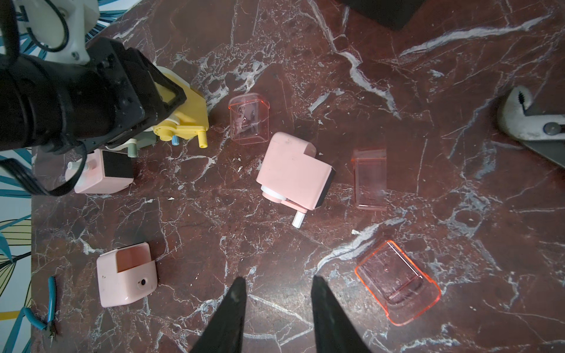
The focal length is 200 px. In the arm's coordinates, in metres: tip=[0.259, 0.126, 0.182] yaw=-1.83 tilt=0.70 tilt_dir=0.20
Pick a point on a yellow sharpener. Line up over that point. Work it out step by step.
Yellow sharpener: pixel (187, 124)
Spot straight below the gripper: (325, 236)
Offset right in the picture ≈ -0.169 m
Offset up in the picture ≈ 0.136 m
Picture right, in the arm's axes = (cos(yaw), sin(yaw)) = (cos(-1.83), sin(-1.83)) = (-0.256, -0.967)
Picture up, in the arm's axes = (-sin(yaw), cos(yaw)) = (0.967, -0.256)
Move = offset right × picture right + offset up × picture up = -0.169 × (-0.256, -0.967) + 0.136 × (0.967, -0.256) = (0.175, 0.129) m
Goal = tip + move = (0.259, 0.126) + (0.175, 0.129) = (0.434, 0.255) m
Distance to move = √(0.175² + 0.129²) = 0.217 m
Lined up before moving (within 0.02 m)? 0.217 ≥ 0.02, so no
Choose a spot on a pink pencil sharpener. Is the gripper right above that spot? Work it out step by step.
Pink pencil sharpener: pixel (126, 270)
Spot straight below the gripper: (325, 236)
Offset right in the picture ≈ -0.292 m
Offset up in the picture ≈ -0.057 m
Picture right, in the arm's axes = (cos(yaw), sin(yaw)) = (cos(-1.83), sin(-1.83)) = (-0.256, -0.967)
Picture up, in the arm's axes = (-sin(yaw), cos(yaw)) = (0.967, -0.256)
Move = offset right × picture right + offset up × picture up = -0.292 × (-0.256, -0.967) + (-0.057) × (0.967, -0.256) = (0.020, 0.297) m
Goal = tip + move = (0.259, 0.126) + (0.020, 0.297) = (0.279, 0.423) m
Distance to move = √(0.020² + 0.297²) = 0.298 m
Lined up (within 0.02 m)? 0.298 ≥ 0.02, so no
